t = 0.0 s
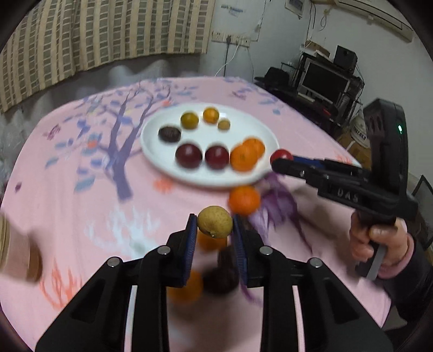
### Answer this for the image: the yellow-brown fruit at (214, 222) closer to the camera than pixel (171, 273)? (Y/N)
N

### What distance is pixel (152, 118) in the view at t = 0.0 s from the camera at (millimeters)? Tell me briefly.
I'd say 307 mm.

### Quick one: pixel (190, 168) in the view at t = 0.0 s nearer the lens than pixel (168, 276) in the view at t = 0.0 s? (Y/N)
N

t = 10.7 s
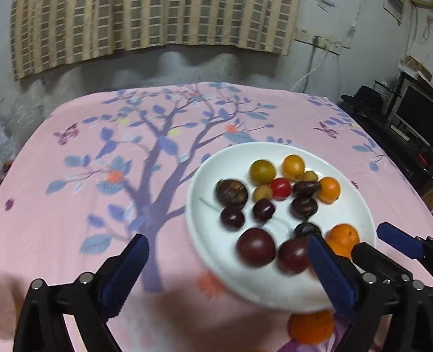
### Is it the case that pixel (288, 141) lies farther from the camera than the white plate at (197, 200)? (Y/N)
Y

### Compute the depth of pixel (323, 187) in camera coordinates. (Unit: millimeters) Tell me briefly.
258 mm, roughly.

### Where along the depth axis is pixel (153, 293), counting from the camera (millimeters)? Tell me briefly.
It's 169 mm away.

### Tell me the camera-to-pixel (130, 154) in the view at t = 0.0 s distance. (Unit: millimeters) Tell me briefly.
Roughly 270 mm.

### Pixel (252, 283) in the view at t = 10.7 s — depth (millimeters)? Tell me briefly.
The depth is 177 mm.

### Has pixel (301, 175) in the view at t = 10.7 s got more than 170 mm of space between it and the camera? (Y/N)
Y

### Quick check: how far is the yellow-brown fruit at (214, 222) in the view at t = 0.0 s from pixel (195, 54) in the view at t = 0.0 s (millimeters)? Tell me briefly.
The distance is about 1176 mm.

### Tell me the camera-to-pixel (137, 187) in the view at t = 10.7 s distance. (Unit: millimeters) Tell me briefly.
Looks like 264 mm.

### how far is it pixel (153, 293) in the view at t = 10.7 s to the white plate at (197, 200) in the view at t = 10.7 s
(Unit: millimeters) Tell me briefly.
That's roughly 115 mm.

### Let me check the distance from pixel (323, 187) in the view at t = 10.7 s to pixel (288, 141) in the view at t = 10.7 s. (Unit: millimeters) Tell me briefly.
Around 154 mm.

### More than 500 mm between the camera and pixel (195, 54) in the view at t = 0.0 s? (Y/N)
Y

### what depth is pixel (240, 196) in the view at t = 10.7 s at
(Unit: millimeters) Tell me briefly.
I'd say 238 mm.

